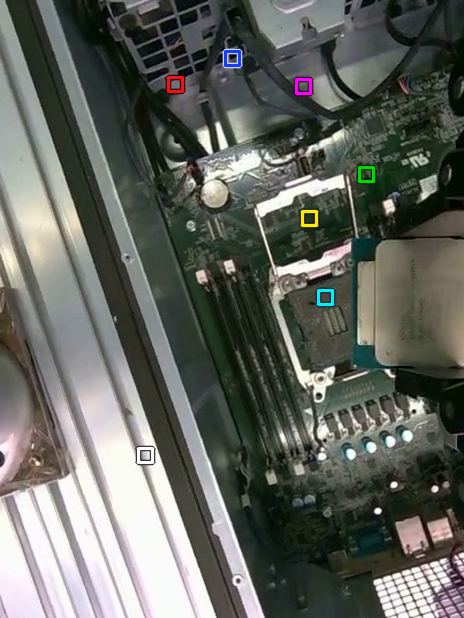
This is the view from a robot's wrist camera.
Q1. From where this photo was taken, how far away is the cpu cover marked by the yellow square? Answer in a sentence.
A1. The estimated depth of the cpu cover marked by the yellow square from the camera is 328 mm.

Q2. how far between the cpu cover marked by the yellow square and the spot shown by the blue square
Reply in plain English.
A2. Straight-line distance, the cpu cover marked by the yellow square to the spot shown by the blue square: 131 mm.

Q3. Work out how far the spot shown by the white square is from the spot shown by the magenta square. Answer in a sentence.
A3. The Euclidean distance from the spot shown by the white square to the spot shown by the magenta square measures 307 mm.

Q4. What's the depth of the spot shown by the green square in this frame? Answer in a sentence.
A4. The z-distance from the camera to the spot shown by the green square is 325 mm.

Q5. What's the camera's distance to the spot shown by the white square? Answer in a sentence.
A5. Looking through the camera, the spot shown by the white square is about 360 mm away.

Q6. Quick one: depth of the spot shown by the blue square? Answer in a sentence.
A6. Seen from the camera, the spot shown by the blue square lies at a depth of 339 mm.

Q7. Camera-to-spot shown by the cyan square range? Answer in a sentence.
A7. Measured from the camera, the spot shown by the cyan square is 321 mm away.

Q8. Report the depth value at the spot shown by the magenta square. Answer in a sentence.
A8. The camera's distance to the spot shown by the magenta square comes out to 344 mm.

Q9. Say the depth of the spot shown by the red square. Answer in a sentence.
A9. The distance between the lens and the spot shown by the red square is 348 mm.

